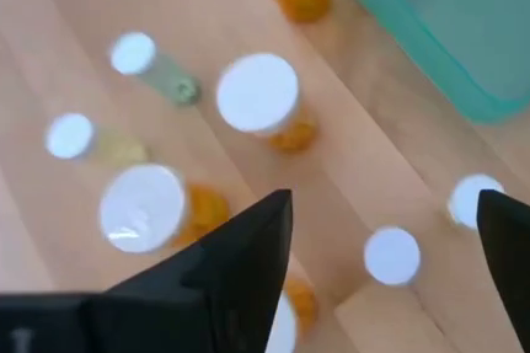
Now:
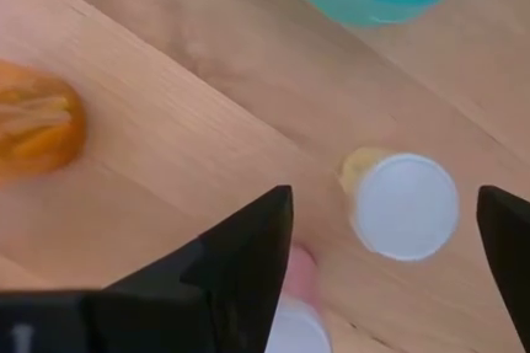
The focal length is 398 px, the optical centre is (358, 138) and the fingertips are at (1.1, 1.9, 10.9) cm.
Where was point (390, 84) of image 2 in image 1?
[488, 161]
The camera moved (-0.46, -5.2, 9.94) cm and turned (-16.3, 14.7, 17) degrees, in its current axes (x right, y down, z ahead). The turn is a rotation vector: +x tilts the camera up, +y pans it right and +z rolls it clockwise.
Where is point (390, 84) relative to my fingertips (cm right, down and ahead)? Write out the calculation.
In image 1: (488, 161)
Lens distortion: small
Corrected for the turn = (488, 161) rotated by (16.3, -14.7, -17) degrees = (369, 25)
Disparity in y = 25 - 84 = -59 px
Pixels from centre = 25 - 138 = -113 px
Depth = (focal length * move down - pixels from centre * move ahead) / disparity = (398 * (-5.2) - (-113) * 9.94) / (-59) = (-2069.6 - (-1123.22)) / (-59) = -946.38 / (-59) = 16.0 cm
Right of the camera = (x - centre x) * depth / focal length = (390 - 358) * 16.0 / 398 = 1.3 cm
Down from the camera = (y - centre y) * depth / focal length = (84 - 138) * 16.0 / 398 = -2.2 cm
Offset = (right, down, depth) - fingertips = (1.3, -2.2, 16.0) - (1.1, 1.9, 10.9) = (0.2, -4.1, 5.1) cm
Would closing now pinch that exact spot? no
